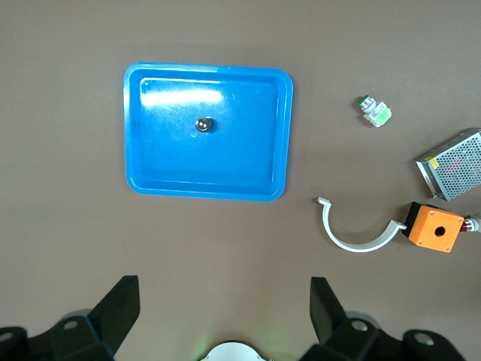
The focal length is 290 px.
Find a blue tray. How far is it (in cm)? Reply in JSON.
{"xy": [234, 161], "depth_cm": 62.3}
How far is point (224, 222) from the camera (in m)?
0.654
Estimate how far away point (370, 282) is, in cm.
67.6
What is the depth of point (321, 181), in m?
0.628
